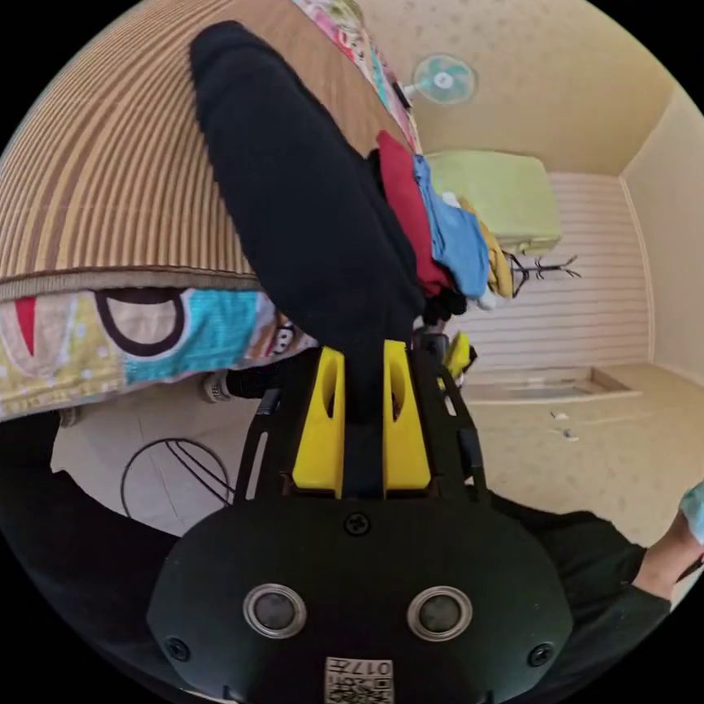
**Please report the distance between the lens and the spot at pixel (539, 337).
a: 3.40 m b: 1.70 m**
b: 1.70 m

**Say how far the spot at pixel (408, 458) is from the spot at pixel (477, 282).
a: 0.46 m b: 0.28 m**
a: 0.46 m

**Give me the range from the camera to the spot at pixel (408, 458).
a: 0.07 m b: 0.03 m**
a: 0.07 m

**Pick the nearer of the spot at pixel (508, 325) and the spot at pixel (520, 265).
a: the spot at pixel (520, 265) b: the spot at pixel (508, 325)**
a: the spot at pixel (520, 265)

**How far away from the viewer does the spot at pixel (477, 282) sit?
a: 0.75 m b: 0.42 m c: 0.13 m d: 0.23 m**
b: 0.42 m

